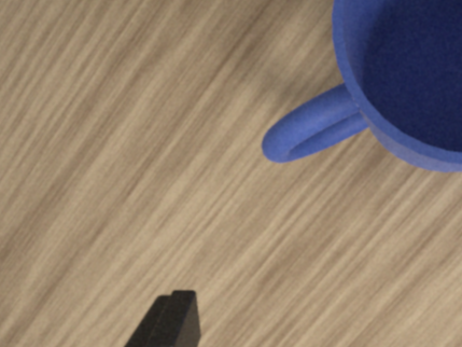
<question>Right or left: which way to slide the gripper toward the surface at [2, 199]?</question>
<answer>With the gripper as reference, the surface at [2, 199] sits to the left.</answer>
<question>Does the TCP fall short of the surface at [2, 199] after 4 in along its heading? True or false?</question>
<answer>True</answer>
